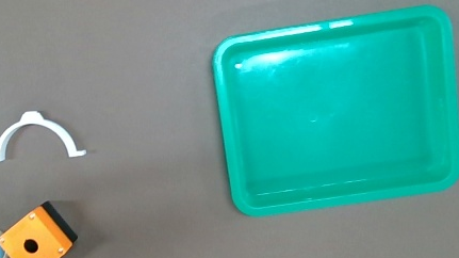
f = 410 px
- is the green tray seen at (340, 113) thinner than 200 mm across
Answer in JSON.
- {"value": false}
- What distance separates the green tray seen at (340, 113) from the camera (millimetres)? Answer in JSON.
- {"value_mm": 610}
